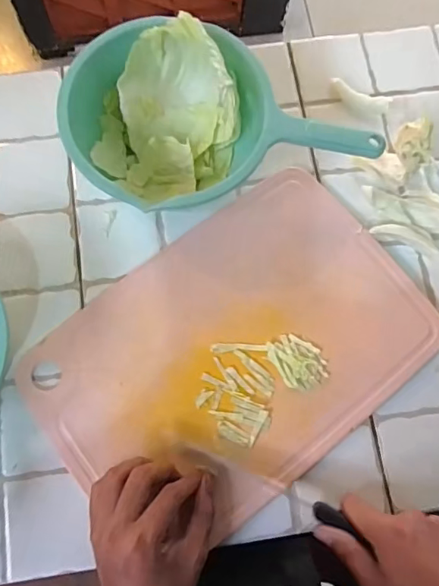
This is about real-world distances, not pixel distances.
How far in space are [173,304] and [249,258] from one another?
86 millimetres

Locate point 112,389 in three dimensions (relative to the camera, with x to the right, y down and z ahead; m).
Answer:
(-0.097, 0.088, 0.460)

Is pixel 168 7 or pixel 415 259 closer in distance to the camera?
pixel 415 259

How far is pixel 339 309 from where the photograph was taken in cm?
47.8

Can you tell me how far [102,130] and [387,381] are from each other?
363 millimetres

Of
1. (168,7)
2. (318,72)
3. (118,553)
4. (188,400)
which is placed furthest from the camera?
(168,7)

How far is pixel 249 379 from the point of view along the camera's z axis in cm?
46.3

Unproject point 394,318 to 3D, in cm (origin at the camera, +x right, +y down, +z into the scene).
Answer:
(16.3, 2.4, 47.7)

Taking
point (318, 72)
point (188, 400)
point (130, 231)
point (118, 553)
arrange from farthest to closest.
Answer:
point (318, 72), point (130, 231), point (188, 400), point (118, 553)

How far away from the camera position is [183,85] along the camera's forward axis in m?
0.51

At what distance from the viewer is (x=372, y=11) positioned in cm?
190.1

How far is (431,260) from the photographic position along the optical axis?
49.7 cm

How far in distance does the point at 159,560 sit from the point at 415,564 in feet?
0.59

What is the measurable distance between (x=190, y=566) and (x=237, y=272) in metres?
0.25

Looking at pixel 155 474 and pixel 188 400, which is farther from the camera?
pixel 188 400

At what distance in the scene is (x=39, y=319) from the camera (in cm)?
47.7

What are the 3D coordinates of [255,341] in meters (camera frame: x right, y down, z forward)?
(0.034, 0.045, 0.472)

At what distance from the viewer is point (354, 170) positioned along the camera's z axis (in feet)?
1.73

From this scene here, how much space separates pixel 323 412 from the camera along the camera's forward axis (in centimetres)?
45.9

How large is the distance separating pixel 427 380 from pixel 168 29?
403 mm

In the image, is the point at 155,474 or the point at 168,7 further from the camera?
the point at 168,7

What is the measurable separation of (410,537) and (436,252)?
0.852 feet

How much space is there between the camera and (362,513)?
397 mm
